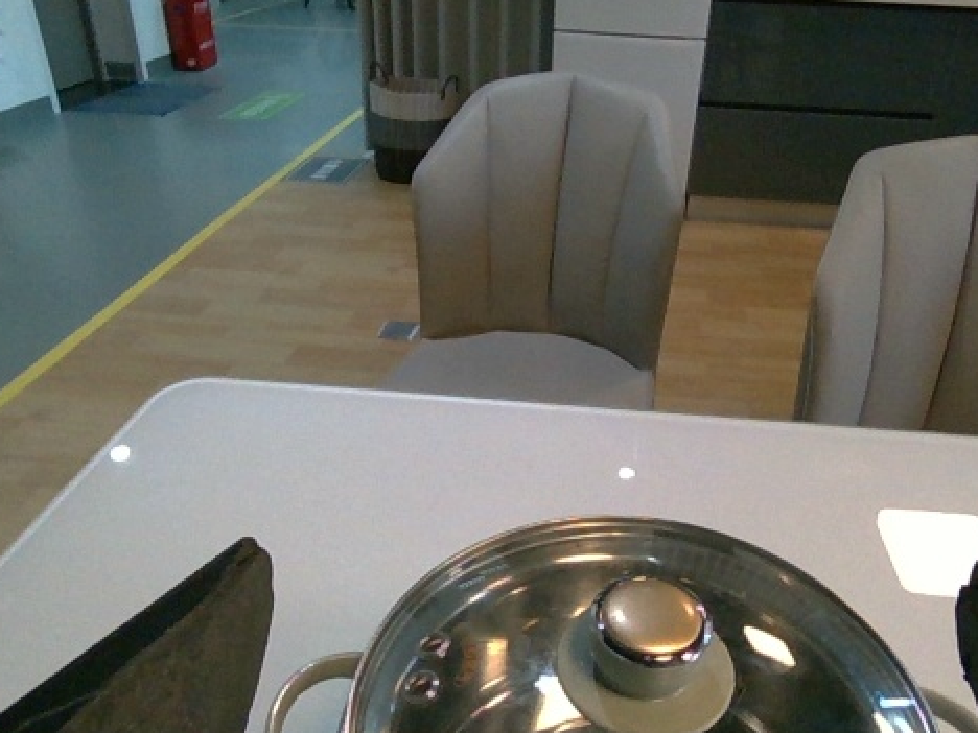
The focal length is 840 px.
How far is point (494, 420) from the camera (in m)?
0.816
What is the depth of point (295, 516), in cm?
68.2
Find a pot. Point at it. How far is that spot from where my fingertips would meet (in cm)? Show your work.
Where the fingertips would meet: at (608, 576), depth ≈ 10.2 cm
Pot: at (609, 700), depth ≈ 32.6 cm
Forward = object depth − fingertip depth = 32.6 − 10.2 = 22.4 cm
Right of the fingertips ≈ 2.0 cm
Down from the fingertips ≈ 9.6 cm
Straight-line distance = √(forward² + right² + down²) = √(22.4² + 2.0² + 9.6²) = 24.5 cm
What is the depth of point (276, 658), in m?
0.554
